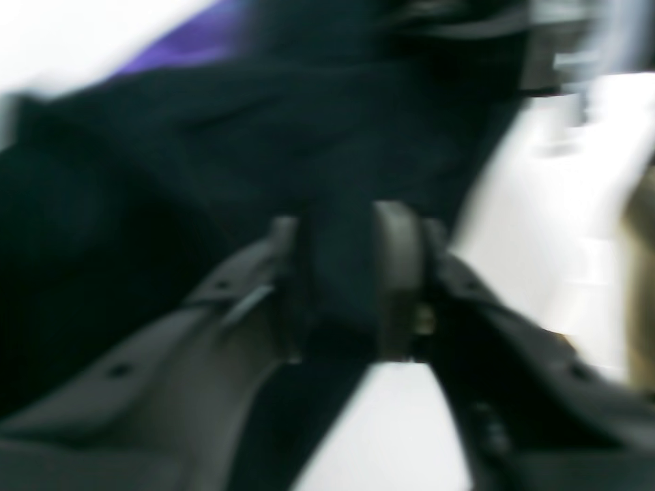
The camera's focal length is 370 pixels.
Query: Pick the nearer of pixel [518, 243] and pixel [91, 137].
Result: Pretty sure it's pixel [91, 137].
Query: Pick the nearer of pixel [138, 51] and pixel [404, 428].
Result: Pretty sure it's pixel [138, 51].
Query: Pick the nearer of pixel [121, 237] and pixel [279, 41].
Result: Pretty sure it's pixel [121, 237].
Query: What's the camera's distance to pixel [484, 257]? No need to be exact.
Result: I'd say 26 cm.
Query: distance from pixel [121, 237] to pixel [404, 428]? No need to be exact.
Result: Estimated: 18 cm.
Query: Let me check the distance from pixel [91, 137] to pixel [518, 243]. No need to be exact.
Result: Just about 27 cm.
